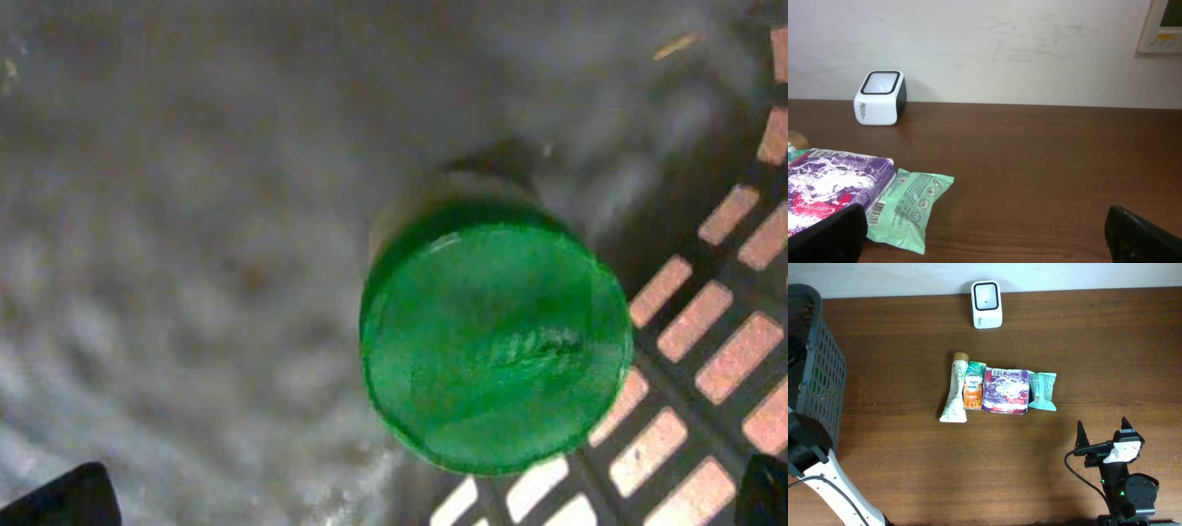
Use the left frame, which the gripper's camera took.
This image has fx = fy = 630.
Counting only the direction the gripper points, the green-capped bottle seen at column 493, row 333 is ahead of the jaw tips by 54 mm.
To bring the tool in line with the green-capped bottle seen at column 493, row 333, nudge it right.
